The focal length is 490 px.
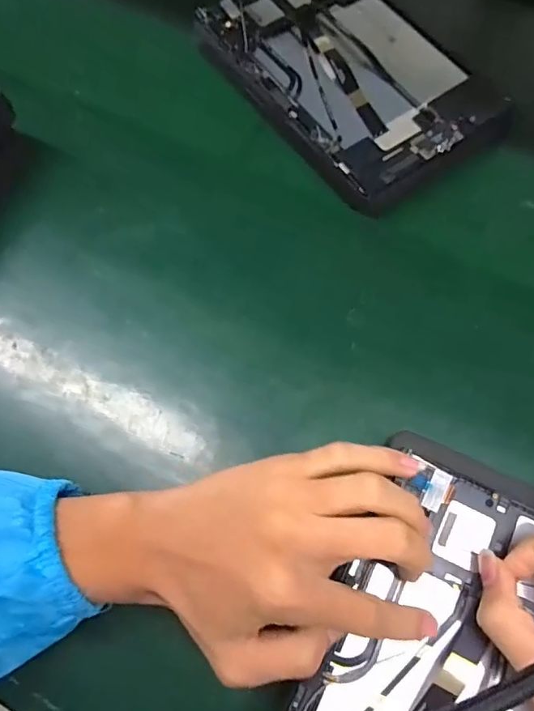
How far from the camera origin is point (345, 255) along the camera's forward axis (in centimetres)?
36.9

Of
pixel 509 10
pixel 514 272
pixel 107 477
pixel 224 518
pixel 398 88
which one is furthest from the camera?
pixel 509 10

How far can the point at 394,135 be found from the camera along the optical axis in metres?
0.387

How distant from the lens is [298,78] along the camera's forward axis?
41.5 centimetres

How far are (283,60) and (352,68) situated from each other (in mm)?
58

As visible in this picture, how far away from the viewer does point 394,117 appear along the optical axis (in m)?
0.396

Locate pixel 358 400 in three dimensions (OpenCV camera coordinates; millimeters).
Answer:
(63, 31, 333)

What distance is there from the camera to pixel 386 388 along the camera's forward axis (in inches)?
13.03

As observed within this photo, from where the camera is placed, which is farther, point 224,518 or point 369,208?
point 369,208

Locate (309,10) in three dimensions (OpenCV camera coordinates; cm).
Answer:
(3.7, -29.4, 44.0)

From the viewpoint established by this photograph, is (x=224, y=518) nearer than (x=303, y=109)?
Yes

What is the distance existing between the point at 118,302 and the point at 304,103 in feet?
0.705

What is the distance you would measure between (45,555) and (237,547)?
10.2 centimetres

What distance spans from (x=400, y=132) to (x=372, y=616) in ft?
1.117

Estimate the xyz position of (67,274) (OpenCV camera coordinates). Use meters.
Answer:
(-0.148, -0.059, 0.375)

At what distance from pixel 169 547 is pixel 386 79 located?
390 mm

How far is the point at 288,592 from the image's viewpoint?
0.212 meters

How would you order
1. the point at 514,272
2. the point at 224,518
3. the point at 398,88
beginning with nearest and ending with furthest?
1. the point at 224,518
2. the point at 514,272
3. the point at 398,88

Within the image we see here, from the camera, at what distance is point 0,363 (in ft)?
1.158

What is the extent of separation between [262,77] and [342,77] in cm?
6.5

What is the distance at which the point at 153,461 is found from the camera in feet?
1.050

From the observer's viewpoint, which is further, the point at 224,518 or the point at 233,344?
the point at 233,344

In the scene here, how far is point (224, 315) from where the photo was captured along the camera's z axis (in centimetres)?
36.1
